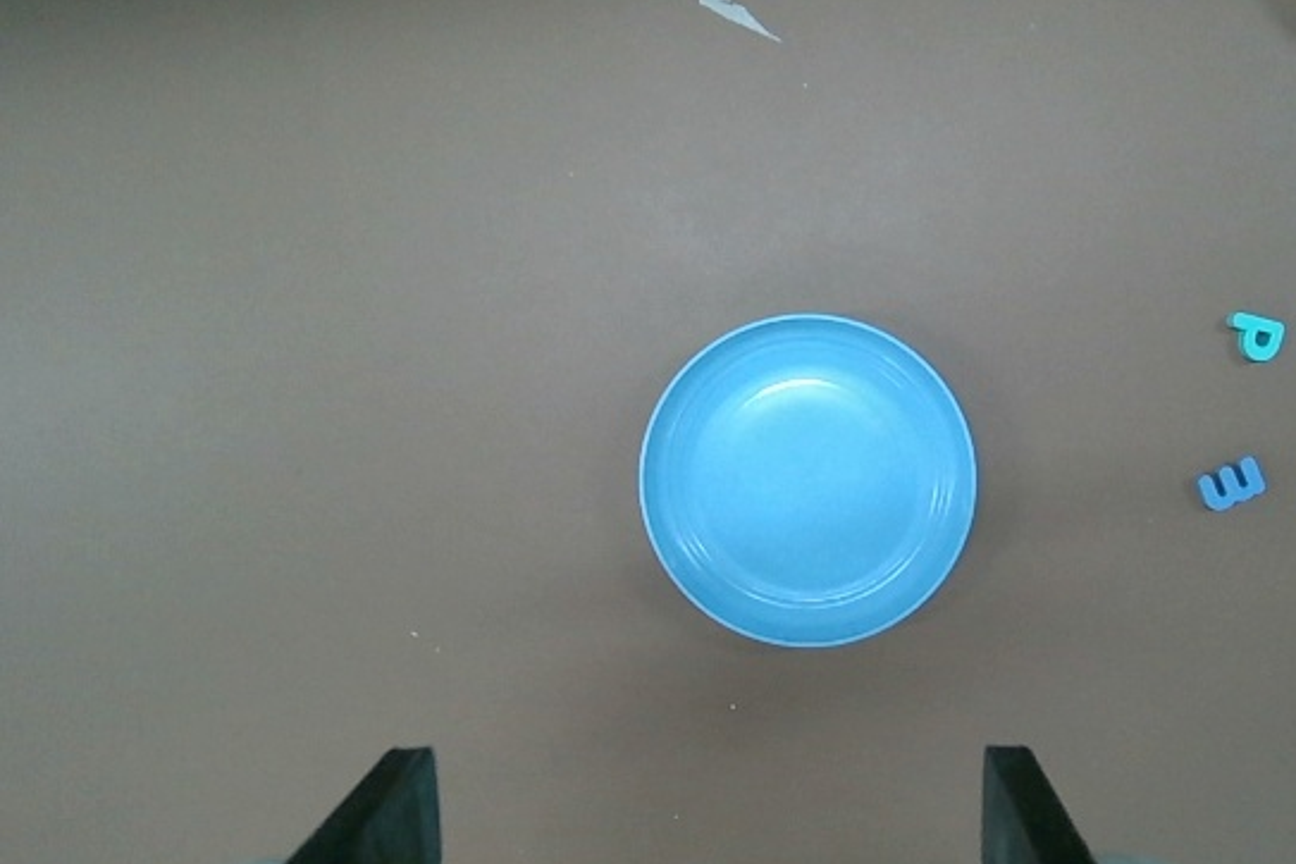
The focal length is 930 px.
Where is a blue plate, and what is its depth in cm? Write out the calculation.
Pixel: (810, 478)
Edge pixels: (638, 482), (977, 482)
Span in the image = 977 - 638 = 339 px
Actual span ≈ 19.8 cm
Depth = focal length * actual span / span in the image = 930 * 19.8 / 339 = 54.3 cm
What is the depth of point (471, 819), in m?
0.59
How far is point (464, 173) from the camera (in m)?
0.56
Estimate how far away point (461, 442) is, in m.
0.57
